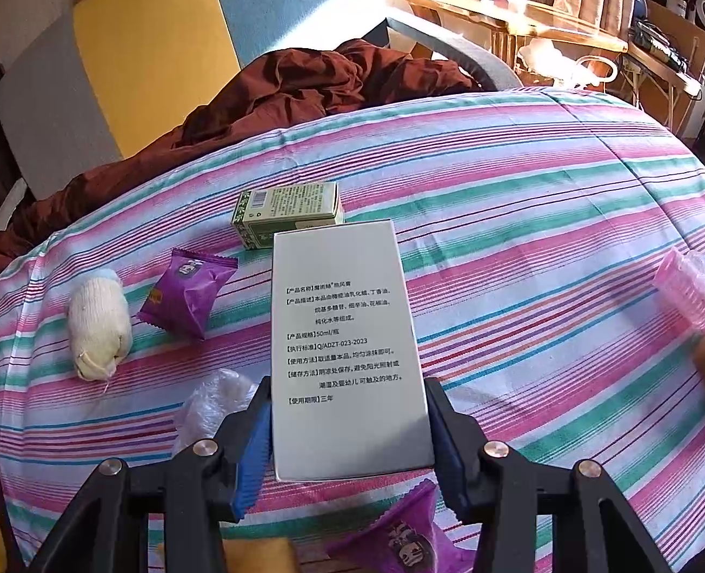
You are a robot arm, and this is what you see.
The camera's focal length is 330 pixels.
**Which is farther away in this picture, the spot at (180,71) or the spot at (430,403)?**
the spot at (180,71)

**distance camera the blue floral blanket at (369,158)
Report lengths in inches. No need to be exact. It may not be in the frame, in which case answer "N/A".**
N/A

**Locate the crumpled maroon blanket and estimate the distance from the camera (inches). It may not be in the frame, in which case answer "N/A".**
(303,80), 17 in

